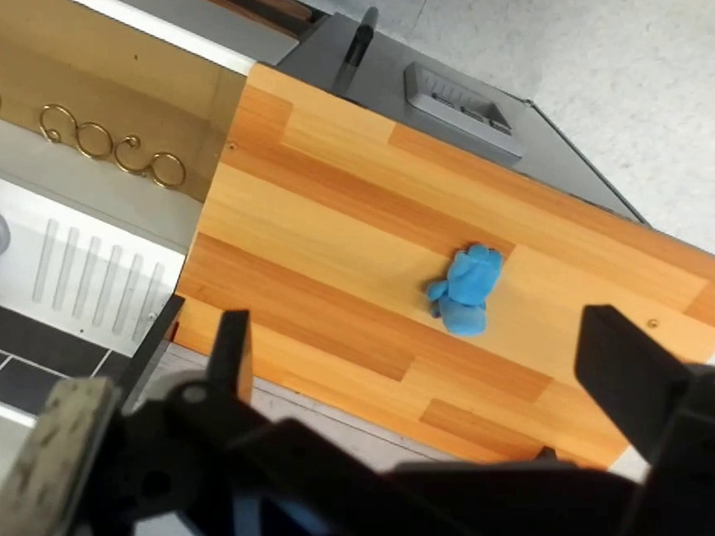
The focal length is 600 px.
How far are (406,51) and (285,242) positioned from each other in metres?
0.457

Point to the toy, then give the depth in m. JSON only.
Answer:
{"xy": [474, 281], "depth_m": 0.429}

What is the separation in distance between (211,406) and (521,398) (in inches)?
17.38

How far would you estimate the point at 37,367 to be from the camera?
48.3 centimetres

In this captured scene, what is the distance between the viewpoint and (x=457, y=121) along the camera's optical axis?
1.690 feet

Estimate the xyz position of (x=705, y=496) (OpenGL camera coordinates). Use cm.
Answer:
(4.5, -3.0, -8.2)

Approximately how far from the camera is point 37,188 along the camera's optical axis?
0.469 m

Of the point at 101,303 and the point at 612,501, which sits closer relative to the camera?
the point at 612,501

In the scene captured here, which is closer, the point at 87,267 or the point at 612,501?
the point at 612,501

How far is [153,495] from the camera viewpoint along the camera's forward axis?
0.364ft

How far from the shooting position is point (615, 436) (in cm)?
52.0

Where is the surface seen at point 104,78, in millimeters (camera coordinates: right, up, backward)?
(-218, 164, -508)

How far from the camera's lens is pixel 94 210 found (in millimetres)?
476

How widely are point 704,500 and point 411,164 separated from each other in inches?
14.33

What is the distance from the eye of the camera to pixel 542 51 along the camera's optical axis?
945 millimetres

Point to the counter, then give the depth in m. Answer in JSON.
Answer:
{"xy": [318, 204], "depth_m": 0.450}

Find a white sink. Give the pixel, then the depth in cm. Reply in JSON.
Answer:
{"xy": [30, 161], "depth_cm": 49.9}

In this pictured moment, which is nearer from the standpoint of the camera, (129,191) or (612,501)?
(612,501)

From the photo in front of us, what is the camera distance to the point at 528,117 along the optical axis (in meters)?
0.764

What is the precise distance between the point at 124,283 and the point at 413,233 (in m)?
0.243
